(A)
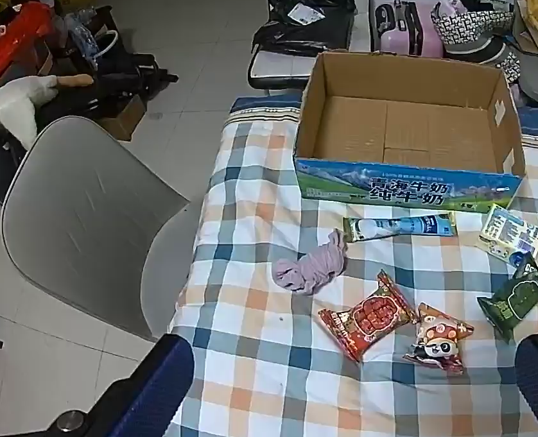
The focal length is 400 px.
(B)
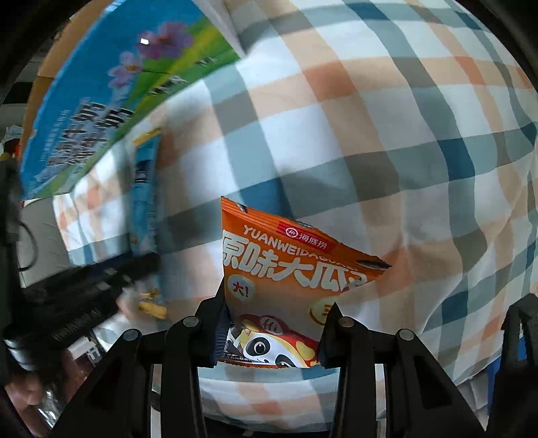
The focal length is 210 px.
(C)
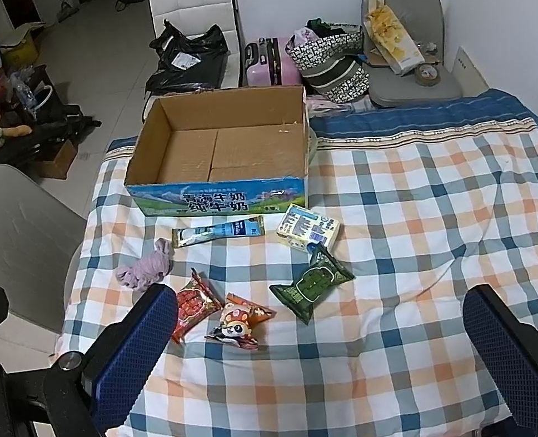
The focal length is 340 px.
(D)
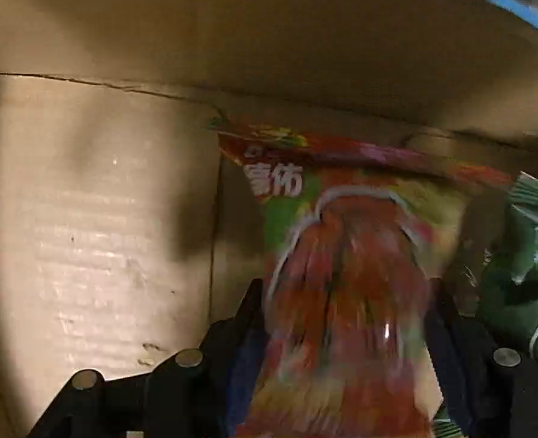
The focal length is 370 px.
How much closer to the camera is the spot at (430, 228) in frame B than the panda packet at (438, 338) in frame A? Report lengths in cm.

32.3cm

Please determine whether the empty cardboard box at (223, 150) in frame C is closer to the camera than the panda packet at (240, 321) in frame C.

Nope

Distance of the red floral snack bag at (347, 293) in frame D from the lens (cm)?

12.7cm

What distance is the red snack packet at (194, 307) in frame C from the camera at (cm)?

54.7cm

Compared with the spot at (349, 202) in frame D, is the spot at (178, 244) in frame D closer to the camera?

Nope

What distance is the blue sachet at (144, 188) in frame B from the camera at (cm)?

16.4cm

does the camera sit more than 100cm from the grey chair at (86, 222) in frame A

Nope

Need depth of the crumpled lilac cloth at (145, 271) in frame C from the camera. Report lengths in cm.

58.0cm

